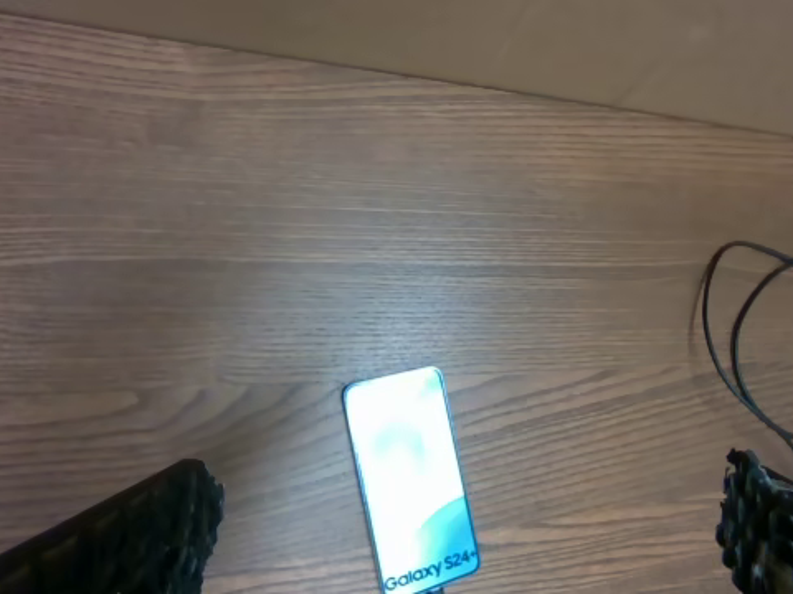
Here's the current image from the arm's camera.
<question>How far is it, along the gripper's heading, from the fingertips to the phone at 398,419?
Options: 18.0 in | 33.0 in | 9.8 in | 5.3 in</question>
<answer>9.8 in</answer>
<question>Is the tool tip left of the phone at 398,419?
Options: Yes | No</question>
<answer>No</answer>
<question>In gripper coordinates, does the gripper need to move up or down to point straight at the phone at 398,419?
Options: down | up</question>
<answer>down</answer>
